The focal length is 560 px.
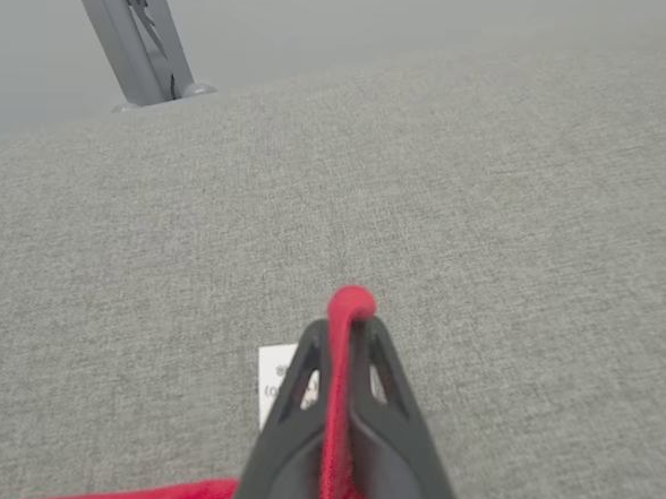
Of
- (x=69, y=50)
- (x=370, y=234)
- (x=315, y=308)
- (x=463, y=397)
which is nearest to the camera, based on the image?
(x=463, y=397)

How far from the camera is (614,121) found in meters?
0.209

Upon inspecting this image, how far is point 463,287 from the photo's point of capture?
15.1 cm

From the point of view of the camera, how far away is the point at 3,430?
0.133m

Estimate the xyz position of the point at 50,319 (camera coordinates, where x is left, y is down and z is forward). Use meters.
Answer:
(0.082, 0.020, 0.161)

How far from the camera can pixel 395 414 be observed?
7.5 centimetres

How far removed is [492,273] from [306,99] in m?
0.146

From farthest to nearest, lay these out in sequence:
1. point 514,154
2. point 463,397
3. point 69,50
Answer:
point 69,50, point 514,154, point 463,397

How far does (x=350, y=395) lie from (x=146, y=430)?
7.1cm

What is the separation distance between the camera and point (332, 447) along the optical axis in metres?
0.072

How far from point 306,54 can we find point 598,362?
51.1 cm

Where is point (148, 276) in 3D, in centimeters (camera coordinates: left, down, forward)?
(5.6, 0.8, 17.1)

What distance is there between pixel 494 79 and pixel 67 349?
204mm

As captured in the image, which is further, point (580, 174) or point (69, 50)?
point (69, 50)

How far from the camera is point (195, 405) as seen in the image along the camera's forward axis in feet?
0.432

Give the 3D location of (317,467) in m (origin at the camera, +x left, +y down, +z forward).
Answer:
(0.002, 0.028, 0.071)

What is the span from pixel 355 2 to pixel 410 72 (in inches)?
12.47

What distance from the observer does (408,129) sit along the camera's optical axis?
0.224 meters

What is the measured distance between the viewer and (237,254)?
0.568 feet

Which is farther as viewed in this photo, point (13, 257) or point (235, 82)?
point (235, 82)

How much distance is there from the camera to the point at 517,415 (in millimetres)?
121

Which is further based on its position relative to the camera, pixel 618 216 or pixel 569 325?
pixel 618 216
